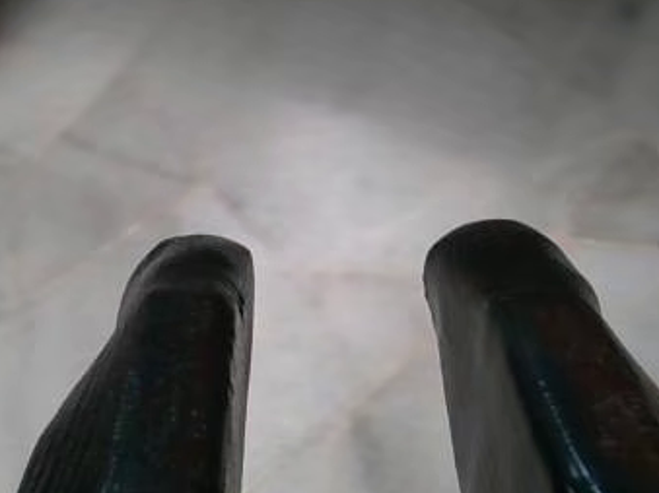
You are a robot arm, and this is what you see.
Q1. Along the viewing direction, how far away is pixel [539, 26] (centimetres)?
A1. 72.8 centimetres, roughly.

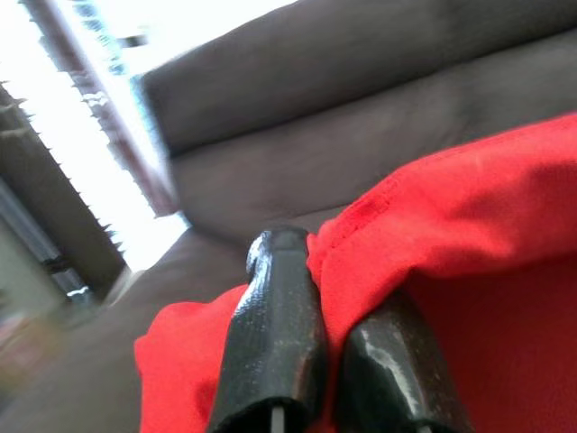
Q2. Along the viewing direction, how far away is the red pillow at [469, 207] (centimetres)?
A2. 6.1 centimetres, roughly.

